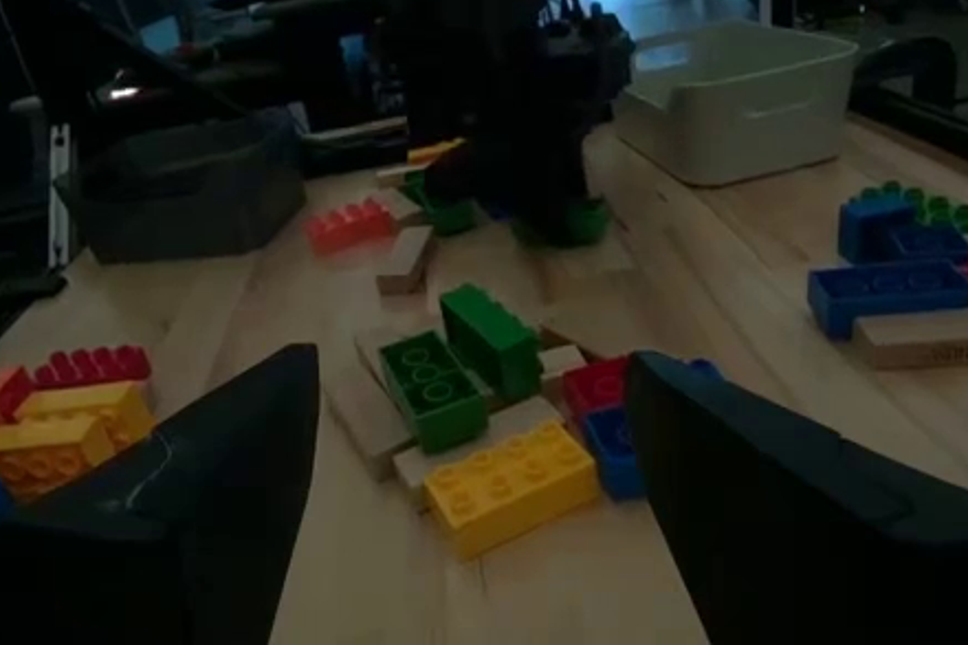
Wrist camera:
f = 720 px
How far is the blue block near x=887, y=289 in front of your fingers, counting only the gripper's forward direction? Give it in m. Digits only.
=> 0.222
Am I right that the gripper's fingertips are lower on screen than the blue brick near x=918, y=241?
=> yes
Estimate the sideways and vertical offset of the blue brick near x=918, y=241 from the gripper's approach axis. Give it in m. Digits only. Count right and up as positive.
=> 0.255, -0.070
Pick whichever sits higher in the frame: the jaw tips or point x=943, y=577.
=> the jaw tips
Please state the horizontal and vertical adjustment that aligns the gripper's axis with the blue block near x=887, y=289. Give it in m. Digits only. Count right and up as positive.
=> 0.220, -0.083
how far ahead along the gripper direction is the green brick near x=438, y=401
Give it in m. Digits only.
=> 0.171
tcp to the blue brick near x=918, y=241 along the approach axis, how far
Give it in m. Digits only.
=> 0.257
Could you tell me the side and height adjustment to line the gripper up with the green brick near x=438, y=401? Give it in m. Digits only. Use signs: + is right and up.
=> 0.000, -0.113
